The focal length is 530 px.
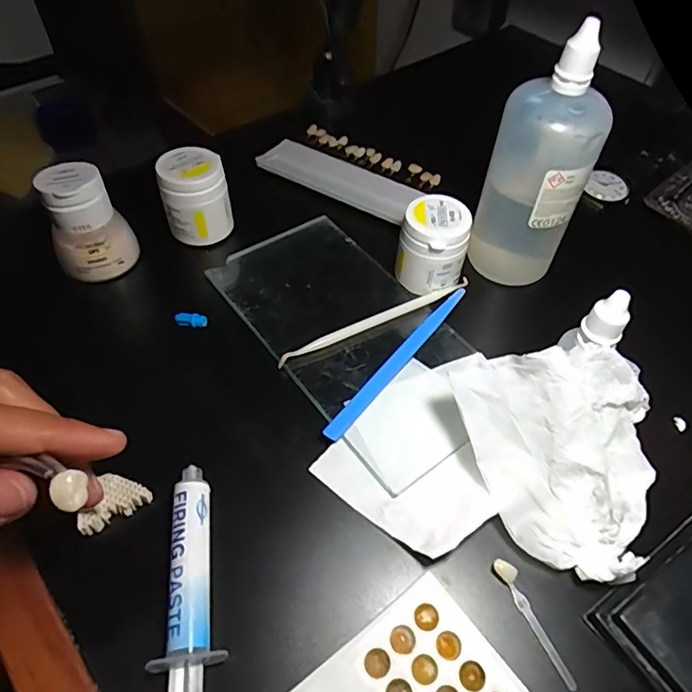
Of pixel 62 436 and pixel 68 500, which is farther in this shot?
pixel 62 436

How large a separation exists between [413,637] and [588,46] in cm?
29.1

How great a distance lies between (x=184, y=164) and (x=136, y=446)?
0.703 feet

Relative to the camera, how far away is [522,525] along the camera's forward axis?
25.4 centimetres

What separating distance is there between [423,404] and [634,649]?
0.148 metres

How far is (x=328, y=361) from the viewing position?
31.8cm

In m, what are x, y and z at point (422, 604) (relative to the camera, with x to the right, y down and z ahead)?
(0.034, 0.113, 0.231)

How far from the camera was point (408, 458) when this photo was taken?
0.282 meters

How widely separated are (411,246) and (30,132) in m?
0.857

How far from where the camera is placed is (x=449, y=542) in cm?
24.5

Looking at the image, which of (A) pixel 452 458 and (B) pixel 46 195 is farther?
(B) pixel 46 195

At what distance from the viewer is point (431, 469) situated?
0.277 metres

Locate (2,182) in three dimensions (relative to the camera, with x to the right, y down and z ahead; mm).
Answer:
(-501, -239, 792)

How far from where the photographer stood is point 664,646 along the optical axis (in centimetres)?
21.8

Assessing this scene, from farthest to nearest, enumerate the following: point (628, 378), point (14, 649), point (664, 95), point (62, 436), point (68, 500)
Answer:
1. point (664, 95)
2. point (628, 378)
3. point (14, 649)
4. point (62, 436)
5. point (68, 500)

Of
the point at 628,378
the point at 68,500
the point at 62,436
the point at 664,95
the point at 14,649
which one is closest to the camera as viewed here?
the point at 68,500

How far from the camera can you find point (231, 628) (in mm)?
401

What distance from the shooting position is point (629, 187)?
0.391m

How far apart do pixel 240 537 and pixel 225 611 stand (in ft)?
0.175

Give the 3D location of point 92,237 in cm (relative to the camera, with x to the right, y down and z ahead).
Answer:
(-15.8, -6.8, 33.7)

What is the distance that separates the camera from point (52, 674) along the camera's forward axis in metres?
0.214

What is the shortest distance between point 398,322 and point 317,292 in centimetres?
5.9
